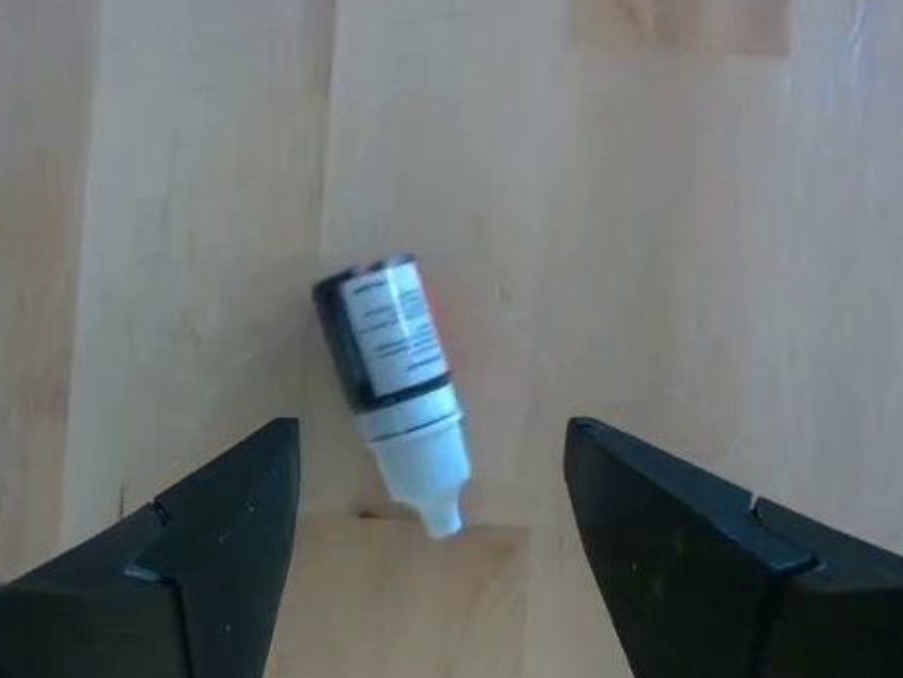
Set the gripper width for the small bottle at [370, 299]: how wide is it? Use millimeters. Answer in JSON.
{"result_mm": 17}

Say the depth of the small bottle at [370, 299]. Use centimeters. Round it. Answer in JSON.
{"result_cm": 11}

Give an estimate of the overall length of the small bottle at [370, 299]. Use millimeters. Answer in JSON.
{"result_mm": 49}

